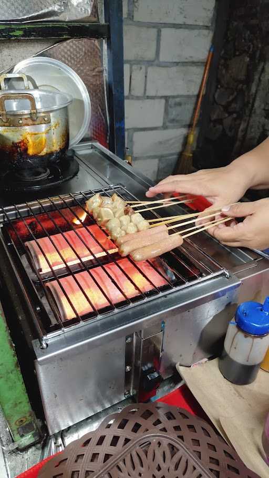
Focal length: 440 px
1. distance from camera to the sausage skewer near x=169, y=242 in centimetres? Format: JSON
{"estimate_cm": 74.0}
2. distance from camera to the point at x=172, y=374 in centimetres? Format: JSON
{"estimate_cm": 78.4}
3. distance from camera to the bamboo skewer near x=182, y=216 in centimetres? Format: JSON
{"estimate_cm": 82.3}
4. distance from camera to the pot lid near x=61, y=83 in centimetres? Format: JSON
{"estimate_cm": 112.9}
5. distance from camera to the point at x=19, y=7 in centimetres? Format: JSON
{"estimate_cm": 103.7}
